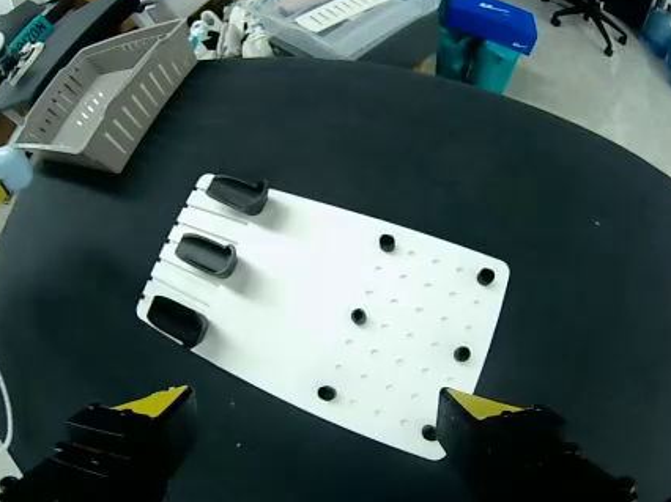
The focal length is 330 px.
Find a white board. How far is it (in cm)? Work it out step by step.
Location: (326, 302)
Edges: (284, 399), (358, 214)
Size in the image = √((358 − 284)² + (399 − 214)²) = 199 px
True size ≈ 15.8 cm
Distance from the camera = focal length × true size / size in the image = 330 × 15.8 / 199 = 26.2 cm
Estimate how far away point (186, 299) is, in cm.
28.0
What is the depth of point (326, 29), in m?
0.533
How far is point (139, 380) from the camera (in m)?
0.276
